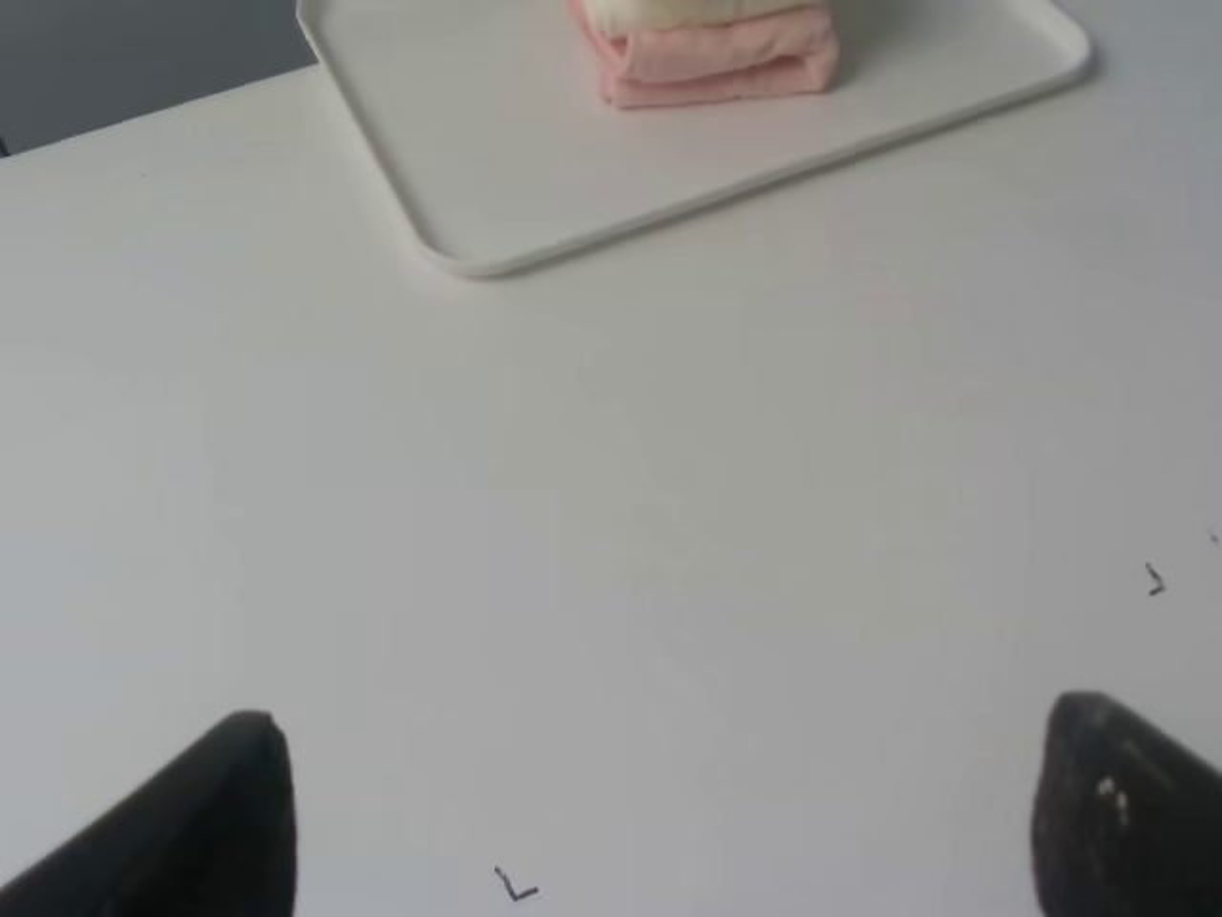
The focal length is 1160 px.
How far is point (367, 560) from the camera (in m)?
0.444
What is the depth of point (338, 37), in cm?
67.0
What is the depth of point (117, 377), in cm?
51.0
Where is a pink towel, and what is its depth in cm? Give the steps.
Pixel: (783, 52)
Edges: (598, 54), (837, 54)
Apparent size = 837 - 598 = 239 px
True size ~ 12.4 cm
Distance = focal length * true size / apparent size = 1160 * 12.4 / 239 = 60.2 cm
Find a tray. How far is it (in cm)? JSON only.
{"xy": [478, 109], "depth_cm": 62.4}
